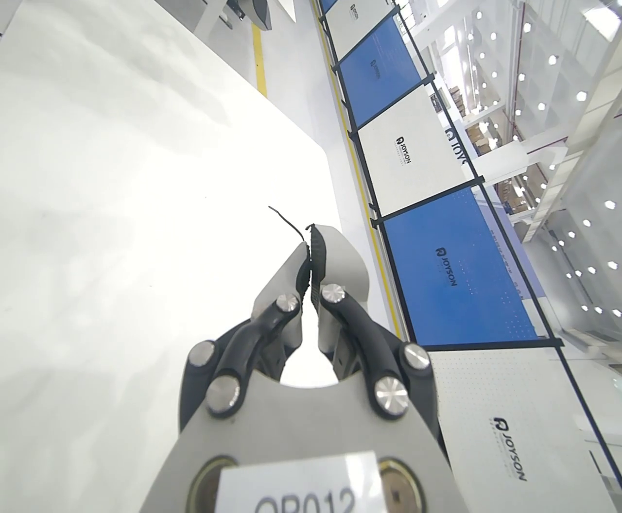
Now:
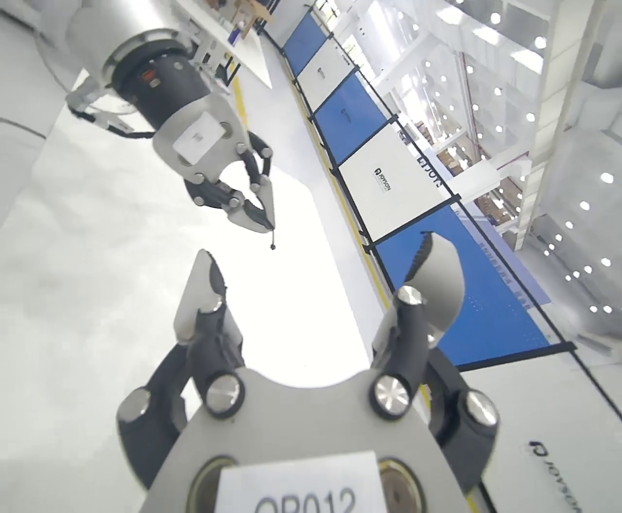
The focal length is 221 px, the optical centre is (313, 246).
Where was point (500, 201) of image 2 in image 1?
[521, 189]
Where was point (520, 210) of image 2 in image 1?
[540, 201]
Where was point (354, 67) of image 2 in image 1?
[394, 8]
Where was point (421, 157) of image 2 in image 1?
[449, 129]
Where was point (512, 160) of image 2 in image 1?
[547, 145]
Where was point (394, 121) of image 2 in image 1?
[429, 82]
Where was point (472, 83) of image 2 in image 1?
[525, 46]
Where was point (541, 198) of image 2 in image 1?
[565, 191]
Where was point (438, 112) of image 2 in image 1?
[478, 78]
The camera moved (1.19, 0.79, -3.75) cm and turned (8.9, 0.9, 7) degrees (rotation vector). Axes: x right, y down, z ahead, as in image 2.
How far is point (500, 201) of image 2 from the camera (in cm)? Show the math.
In image 1: (521, 189)
Lens distortion: small
Corrected for the turn = (521, 189) rotated by (-8.9, -0.9, -7) degrees = (501, 202)
Shift in x = 501 - 500 = 1 px, too small to triangulate
Estimated depth ~ 527.5 cm
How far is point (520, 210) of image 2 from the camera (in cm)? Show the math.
In image 1: (540, 201)
Lens distortion: small
Corrected for the turn = (540, 201) rotated by (-8.9, -0.9, -7) degrees = (522, 211)
Shift in x = 522 - 520 = 2 px, too small to triangulate
Estimated depth ~ 511.4 cm
